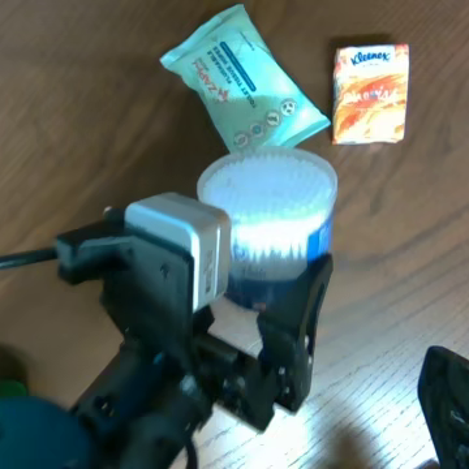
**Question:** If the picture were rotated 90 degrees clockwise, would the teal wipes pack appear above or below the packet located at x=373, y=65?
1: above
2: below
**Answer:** 1

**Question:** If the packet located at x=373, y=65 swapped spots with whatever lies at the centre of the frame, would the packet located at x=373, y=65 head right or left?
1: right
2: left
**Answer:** 2

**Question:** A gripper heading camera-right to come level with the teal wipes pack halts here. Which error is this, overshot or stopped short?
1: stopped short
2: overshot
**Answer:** 1

